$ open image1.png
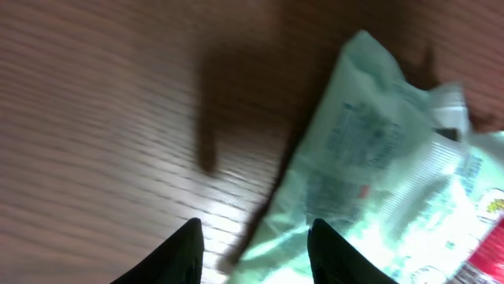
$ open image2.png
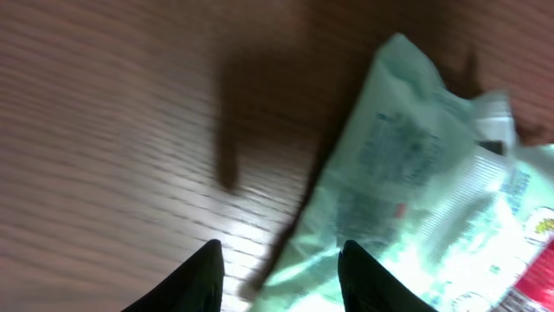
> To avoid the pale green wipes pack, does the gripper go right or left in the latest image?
left
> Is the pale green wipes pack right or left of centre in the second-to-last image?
right
